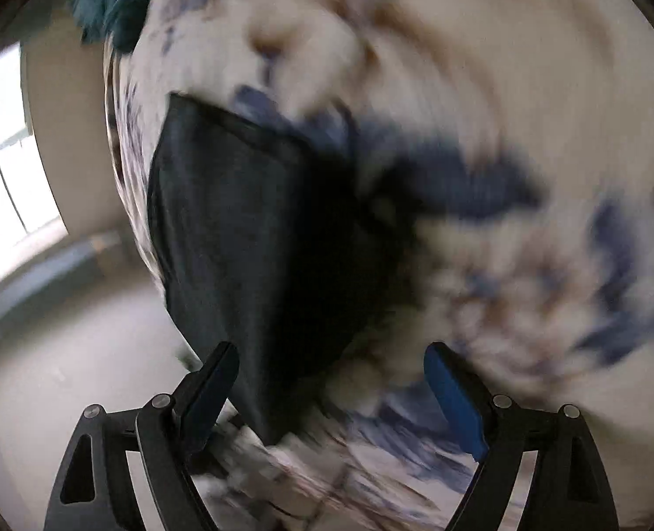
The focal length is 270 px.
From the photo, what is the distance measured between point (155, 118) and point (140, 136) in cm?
15.6

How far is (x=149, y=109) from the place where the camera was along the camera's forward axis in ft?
1.007

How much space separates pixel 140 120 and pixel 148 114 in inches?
3.27

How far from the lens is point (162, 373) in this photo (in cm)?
171.8

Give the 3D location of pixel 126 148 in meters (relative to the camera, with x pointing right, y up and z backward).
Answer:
(-0.549, 0.322, -0.531)

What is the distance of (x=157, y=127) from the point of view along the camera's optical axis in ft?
0.977

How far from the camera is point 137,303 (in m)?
1.915

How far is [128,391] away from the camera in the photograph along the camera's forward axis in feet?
5.001

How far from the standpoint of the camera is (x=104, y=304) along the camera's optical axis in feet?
5.833

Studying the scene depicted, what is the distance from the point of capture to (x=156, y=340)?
1.839 m

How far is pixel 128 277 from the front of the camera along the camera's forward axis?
1.987 meters

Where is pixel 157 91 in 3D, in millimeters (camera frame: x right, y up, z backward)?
(-237, 244, -259)

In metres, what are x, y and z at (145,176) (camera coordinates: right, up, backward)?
(-0.363, 0.180, -0.427)

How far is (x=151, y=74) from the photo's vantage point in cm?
26.7
